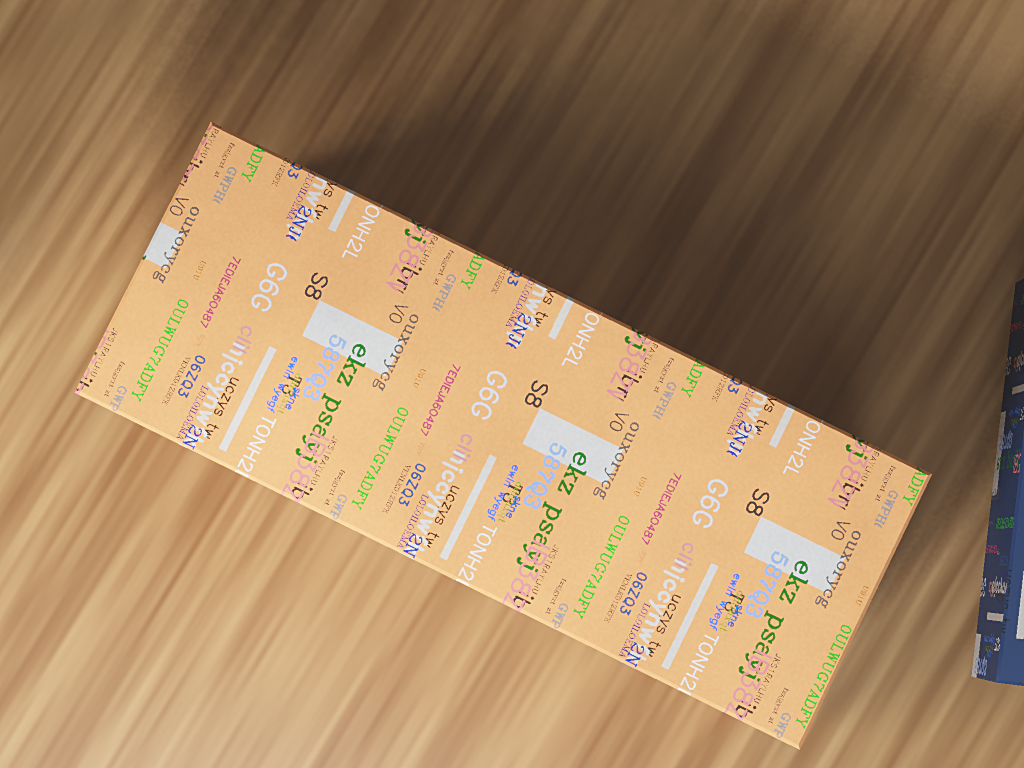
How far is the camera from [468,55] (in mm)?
679

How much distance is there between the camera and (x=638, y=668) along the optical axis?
1.879 feet

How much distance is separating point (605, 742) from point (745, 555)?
0.112m

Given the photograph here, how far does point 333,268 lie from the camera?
57.8cm

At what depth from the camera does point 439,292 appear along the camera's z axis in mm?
577

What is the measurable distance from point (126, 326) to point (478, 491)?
85mm

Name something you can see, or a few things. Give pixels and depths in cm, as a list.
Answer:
- box [504,434]: 57.5 cm

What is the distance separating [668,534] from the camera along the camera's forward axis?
0.574 m

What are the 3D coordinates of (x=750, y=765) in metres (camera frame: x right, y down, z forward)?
(0.060, 0.096, 0.668)

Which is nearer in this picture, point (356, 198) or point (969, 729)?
point (356, 198)

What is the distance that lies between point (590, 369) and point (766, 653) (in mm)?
72

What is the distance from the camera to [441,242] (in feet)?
1.897

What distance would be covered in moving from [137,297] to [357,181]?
11.3cm

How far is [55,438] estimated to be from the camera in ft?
2.207

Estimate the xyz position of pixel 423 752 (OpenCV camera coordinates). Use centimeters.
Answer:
(-2.2, 9.3, 66.8)

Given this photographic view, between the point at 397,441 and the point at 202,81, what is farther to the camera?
the point at 202,81

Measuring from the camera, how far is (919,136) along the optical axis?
0.678 m
